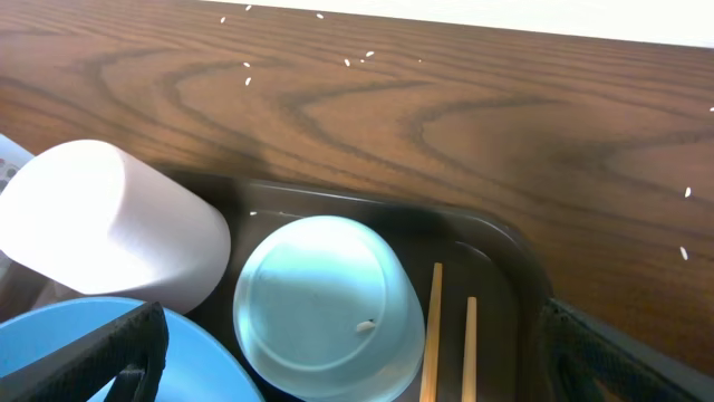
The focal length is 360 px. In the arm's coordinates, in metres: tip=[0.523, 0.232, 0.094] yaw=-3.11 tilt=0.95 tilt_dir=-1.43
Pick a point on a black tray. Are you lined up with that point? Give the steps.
Black tray: pixel (460, 238)
Going straight down, the gripper lands at: (359, 340)
Offset right in the picture: about 0.045 m
Offset up in the picture: about 0.063 m
Picture right, in the arm's axes = (cos(yaw), sin(yaw)) = (cos(-3.11), sin(-3.11)) = (-1.000, -0.032)
Picture up, in the arm's axes = (-sin(yaw), cos(yaw)) = (0.032, -1.000)
Move = offset right * picture right + offset up * picture up = 0.045 * (-1.000, -0.032) + 0.063 * (0.032, -1.000) = (-0.043, -0.064) m
Goal = tip + move = (0.523, 0.232) + (-0.043, -0.064) = (0.480, 0.168) m
Distance to move = sqrt((-0.043)^2 + (-0.064)^2) = 0.077 m
Lined up (within 0.02 m)? 0.077 >= 0.02, so no
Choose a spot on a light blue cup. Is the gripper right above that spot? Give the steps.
Light blue cup: pixel (326, 285)
Going straight down, the gripper lands at: (359, 340)
Offset right in the picture: about -0.010 m
Offset up in the picture: about 0.016 m
Picture right, in the arm's axes = (cos(yaw), sin(yaw)) = (cos(-3.11), sin(-3.11)) = (-1.000, -0.032)
Picture up, in the arm's axes = (-sin(yaw), cos(yaw)) = (0.032, -1.000)
Move = offset right * picture right + offset up * picture up = -0.010 * (-1.000, -0.032) + 0.016 * (0.032, -1.000) = (0.011, -0.016) m
Goal = tip + move = (0.523, 0.232) + (0.011, -0.016) = (0.534, 0.216) m
Distance to move = sqrt(0.011^2 + (-0.016)^2) = 0.019 m
Lined up (within 0.02 m)? 0.019 < 0.02, so yes
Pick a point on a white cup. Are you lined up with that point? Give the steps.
White cup: pixel (109, 229)
Going straight down, the gripper lands at: (359, 340)
Offset right in the picture: about -0.100 m
Offset up in the picture: about 0.042 m
Picture right, in the arm's axes = (cos(yaw), sin(yaw)) = (cos(-3.11), sin(-3.11)) = (-1.000, -0.032)
Picture up, in the arm's axes = (-sin(yaw), cos(yaw)) = (0.032, -1.000)
Move = offset right * picture right + offset up * picture up = -0.100 * (-1.000, -0.032) + 0.042 * (0.032, -1.000) = (0.101, -0.039) m
Goal = tip + move = (0.523, 0.232) + (0.101, -0.039) = (0.624, 0.193) m
Distance to move = sqrt(0.101^2 + (-0.039)^2) = 0.108 m
Lined up (within 0.02 m)? 0.108 >= 0.02, so no
